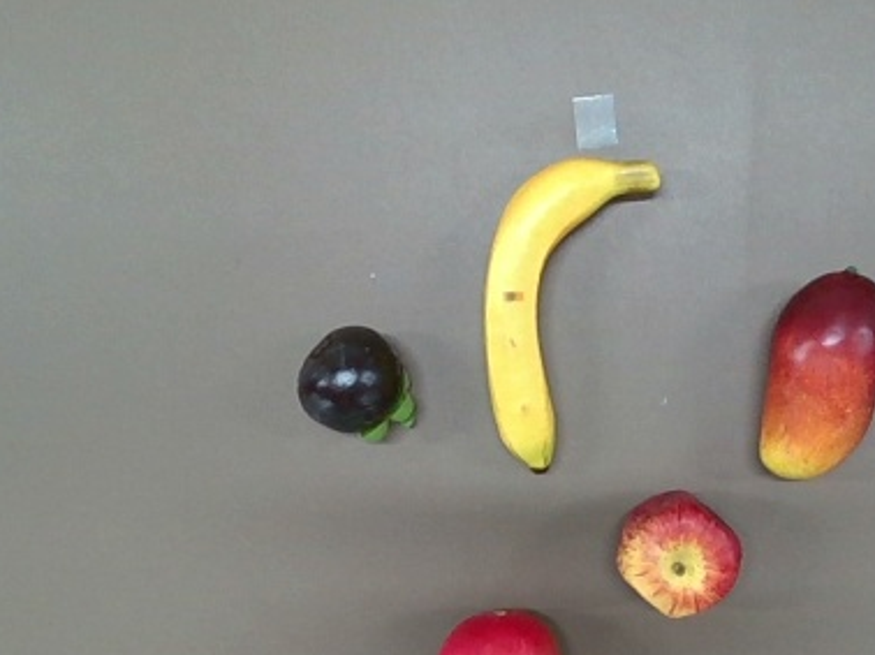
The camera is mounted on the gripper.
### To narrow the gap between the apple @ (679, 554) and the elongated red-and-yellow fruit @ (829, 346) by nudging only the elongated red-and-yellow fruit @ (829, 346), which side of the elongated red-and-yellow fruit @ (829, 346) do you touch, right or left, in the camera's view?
right

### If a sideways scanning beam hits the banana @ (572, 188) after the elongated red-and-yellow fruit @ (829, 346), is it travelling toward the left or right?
left

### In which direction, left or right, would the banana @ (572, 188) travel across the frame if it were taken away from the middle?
right

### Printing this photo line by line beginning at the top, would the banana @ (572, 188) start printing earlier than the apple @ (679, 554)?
yes

